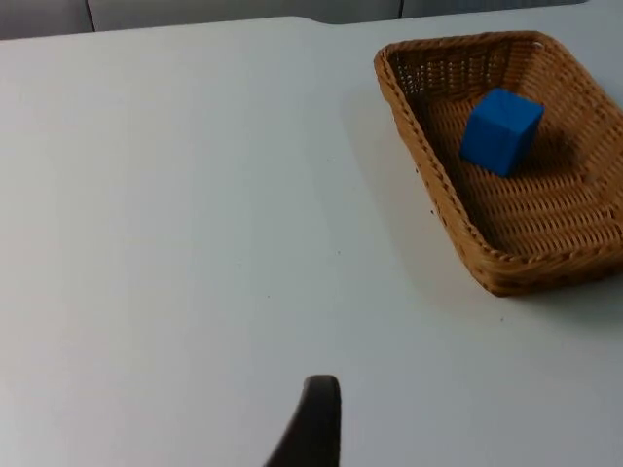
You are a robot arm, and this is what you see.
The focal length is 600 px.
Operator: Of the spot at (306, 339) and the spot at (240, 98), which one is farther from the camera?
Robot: the spot at (240, 98)
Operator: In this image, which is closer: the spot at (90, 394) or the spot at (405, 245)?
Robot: the spot at (90, 394)
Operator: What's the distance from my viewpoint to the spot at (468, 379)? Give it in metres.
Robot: roughly 0.437 metres
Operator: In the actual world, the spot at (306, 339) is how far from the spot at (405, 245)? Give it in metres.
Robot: roughly 0.128 metres
